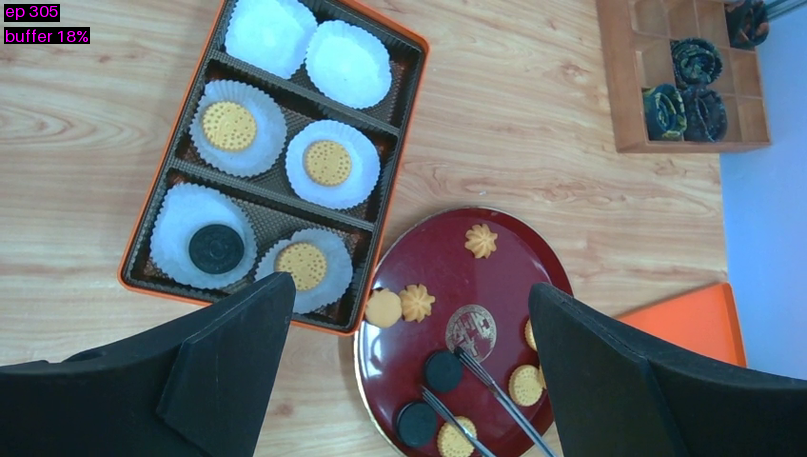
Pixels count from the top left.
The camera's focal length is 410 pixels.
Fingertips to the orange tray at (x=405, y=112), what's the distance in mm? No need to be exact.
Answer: Around 315 mm.
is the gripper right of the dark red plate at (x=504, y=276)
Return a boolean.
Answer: False
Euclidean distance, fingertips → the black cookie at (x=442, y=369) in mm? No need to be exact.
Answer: Around 341 mm.
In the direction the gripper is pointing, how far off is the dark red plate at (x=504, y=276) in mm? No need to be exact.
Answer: Around 210 mm.
